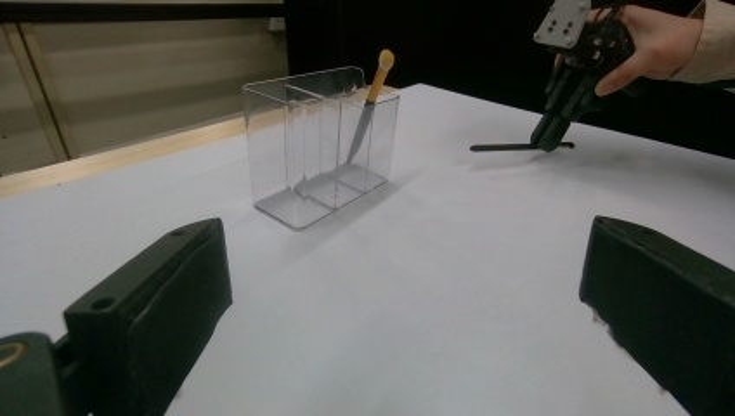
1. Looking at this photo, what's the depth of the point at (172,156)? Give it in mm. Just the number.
387
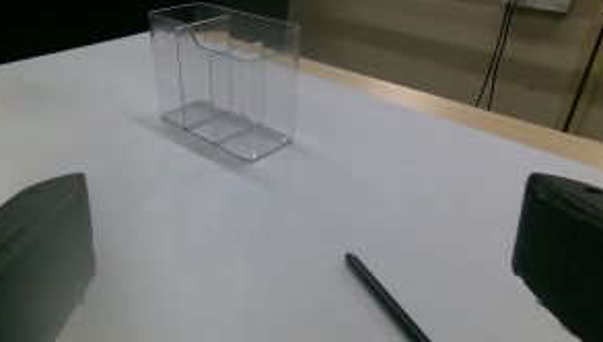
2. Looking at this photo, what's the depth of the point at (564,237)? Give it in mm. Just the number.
75
